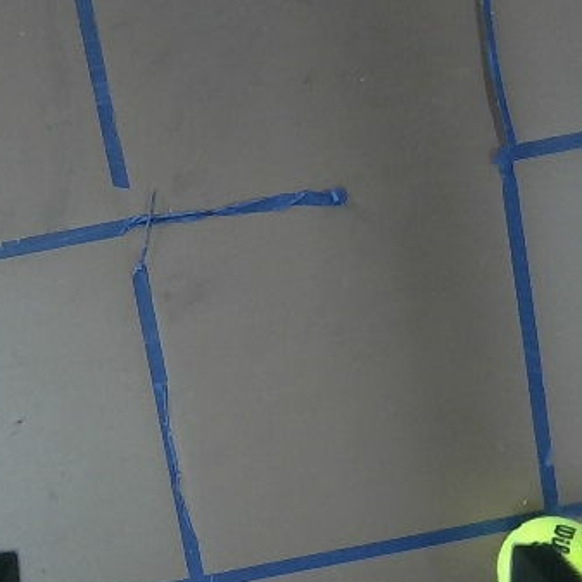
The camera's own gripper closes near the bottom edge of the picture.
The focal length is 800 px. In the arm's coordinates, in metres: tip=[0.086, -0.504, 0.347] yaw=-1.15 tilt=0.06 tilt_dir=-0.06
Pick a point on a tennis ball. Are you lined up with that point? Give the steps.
Tennis ball: pixel (574, 541)
Going straight down, the gripper lands at: (209, 342)
Error right in the image ~ 0.218 m
Error up in the image ~ -0.125 m
Image right, in the arm's axes = (cos(yaw), sin(yaw)) = (cos(-1.15), sin(-1.15)) = (0.408, -0.913)
Image up, in the arm's axes = (-sin(yaw), cos(yaw)) = (0.913, 0.408)
Move = error right * image right + error up * image up = 0.218 * (0.408, -0.913) + (-0.125) * (0.913, 0.408) = (-0.025, -0.250) m
Target = tip + move = (0.086, -0.504) + (-0.025, -0.250) = (0.061, -0.754) m
Length of the move = sqrt((-0.025)**2 + (-0.250)**2) = 0.251 m
Lined up (within 0.02 m)? 0.251 >= 0.02, so no
